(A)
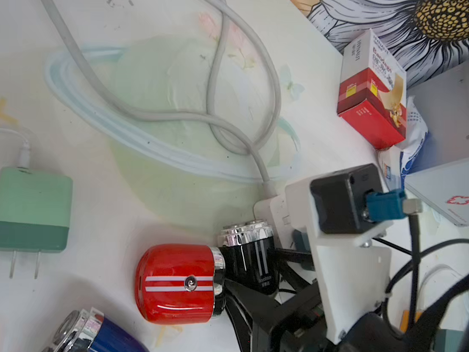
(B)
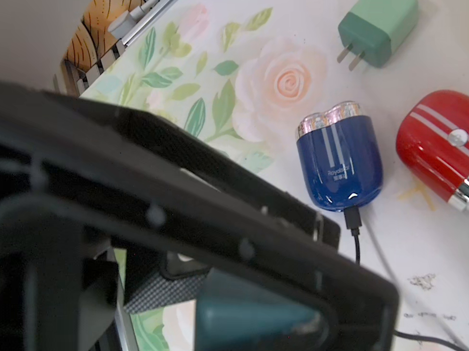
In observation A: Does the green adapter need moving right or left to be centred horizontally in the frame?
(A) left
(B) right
B
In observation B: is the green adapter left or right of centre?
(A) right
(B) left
A
